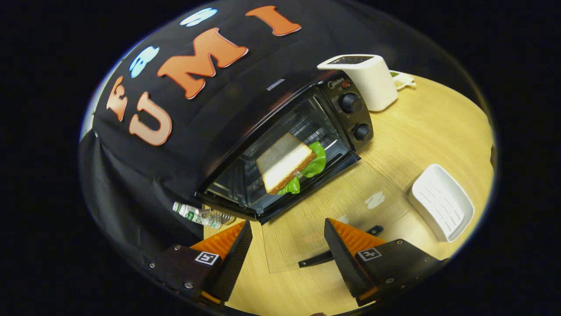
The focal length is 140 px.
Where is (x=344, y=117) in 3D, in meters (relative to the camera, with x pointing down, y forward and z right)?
(-0.080, 0.193, 0.091)

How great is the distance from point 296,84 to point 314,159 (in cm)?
14.3

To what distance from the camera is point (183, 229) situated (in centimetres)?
62.1

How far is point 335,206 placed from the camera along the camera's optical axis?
25.0cm

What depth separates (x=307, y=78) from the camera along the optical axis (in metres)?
0.19

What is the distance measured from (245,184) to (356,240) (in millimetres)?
276

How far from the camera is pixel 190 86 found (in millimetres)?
426

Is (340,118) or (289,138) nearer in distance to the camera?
(340,118)

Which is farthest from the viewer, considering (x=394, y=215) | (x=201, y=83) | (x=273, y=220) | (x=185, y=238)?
(x=185, y=238)

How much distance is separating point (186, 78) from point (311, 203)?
70.4 centimetres

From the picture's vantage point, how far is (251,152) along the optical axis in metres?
0.41

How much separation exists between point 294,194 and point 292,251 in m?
0.14

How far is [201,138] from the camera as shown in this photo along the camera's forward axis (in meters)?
0.62

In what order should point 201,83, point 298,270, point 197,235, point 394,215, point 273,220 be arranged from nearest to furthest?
1. point 394,215
2. point 298,270
3. point 273,220
4. point 201,83
5. point 197,235

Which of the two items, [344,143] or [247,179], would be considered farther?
[247,179]

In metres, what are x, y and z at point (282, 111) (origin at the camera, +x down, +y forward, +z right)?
(-0.077, 0.172, -0.003)

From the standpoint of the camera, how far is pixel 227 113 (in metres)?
0.57

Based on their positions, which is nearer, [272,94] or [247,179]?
[272,94]

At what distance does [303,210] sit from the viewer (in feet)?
0.93

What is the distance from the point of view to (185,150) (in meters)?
0.64

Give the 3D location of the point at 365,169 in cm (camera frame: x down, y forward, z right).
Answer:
(1.2, 25.6, 16.1)

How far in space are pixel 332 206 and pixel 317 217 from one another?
1.51 inches

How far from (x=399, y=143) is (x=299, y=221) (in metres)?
0.29
